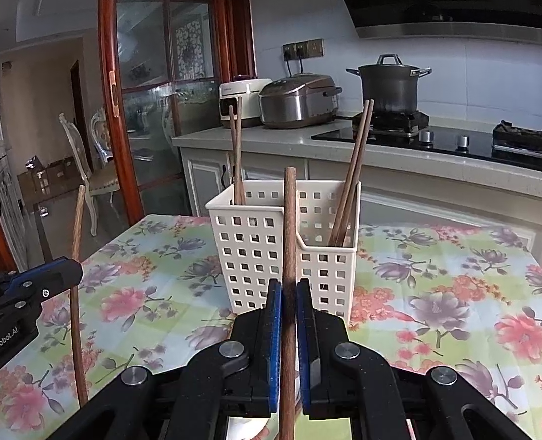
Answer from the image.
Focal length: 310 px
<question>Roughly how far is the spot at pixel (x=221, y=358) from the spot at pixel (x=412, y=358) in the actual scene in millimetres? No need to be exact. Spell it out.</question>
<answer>two hundred seventy-three millimetres</answer>
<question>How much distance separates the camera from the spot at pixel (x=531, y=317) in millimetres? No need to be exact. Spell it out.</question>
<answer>two hundred seventy-three millimetres</answer>
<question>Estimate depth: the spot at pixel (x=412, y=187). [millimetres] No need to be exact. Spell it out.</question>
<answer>seven hundred millimetres</answer>
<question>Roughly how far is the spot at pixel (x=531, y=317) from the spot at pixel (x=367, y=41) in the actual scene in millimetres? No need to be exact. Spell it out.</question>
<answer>one thousand two hundred seventy millimetres</answer>
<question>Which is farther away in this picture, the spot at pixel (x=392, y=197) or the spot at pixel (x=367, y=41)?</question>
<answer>the spot at pixel (x=367, y=41)</answer>
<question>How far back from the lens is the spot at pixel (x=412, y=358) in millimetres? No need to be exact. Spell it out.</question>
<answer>two hundred seventy-two millimetres</answer>
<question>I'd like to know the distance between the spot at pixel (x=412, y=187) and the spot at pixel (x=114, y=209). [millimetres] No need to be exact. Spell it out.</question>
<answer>three thousand one hundred eighty-seven millimetres</answer>
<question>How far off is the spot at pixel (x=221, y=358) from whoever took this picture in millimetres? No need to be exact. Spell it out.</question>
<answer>seventy-seven millimetres</answer>
